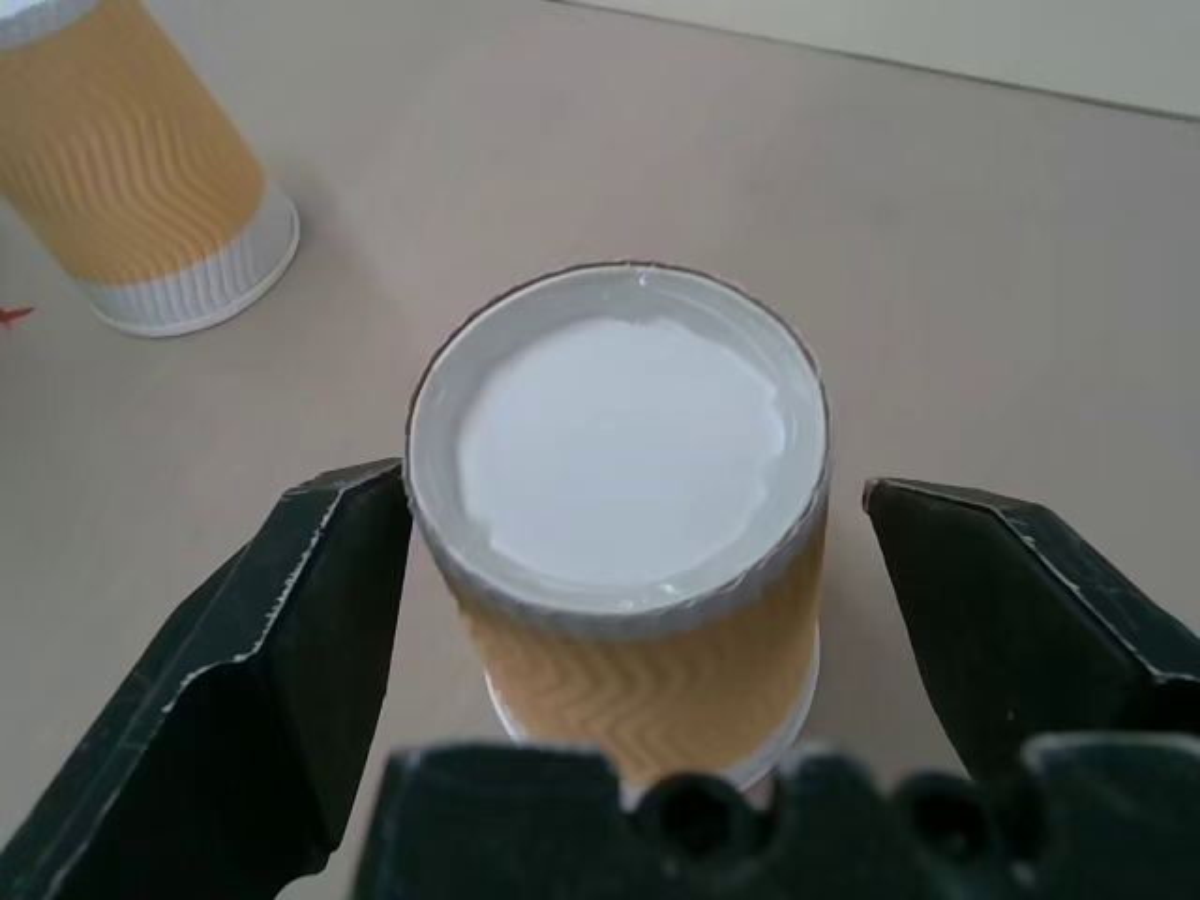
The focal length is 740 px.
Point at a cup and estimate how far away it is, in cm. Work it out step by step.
Location: (619, 454)
Edges: (420, 525), (824, 525)
Apparent size = 824 - 420 = 404 px
Physical size ≈ 4.5 cm
Distance = focal length × physical size / apparent size = 740 × 4.5 / 404 = 8.2 cm
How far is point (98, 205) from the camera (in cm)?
19.5
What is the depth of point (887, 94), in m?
0.261
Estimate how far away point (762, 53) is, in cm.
28.4
